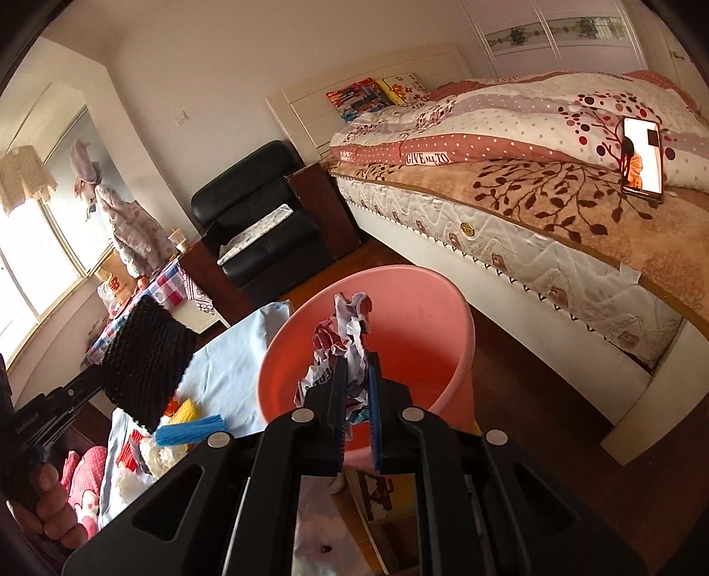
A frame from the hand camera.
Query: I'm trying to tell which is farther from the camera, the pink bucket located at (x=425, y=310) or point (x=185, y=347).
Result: The pink bucket located at (x=425, y=310), I'd say.
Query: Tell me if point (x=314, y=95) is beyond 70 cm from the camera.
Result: Yes.
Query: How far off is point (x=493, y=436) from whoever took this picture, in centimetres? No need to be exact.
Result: Somewhere near 7 cm.
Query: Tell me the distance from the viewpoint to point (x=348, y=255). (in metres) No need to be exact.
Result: Maybe 1.53 m.
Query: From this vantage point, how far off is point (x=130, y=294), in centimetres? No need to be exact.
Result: About 144 cm from the camera.
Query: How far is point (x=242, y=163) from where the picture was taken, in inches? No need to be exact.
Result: Roughly 65 in from the viewpoint.
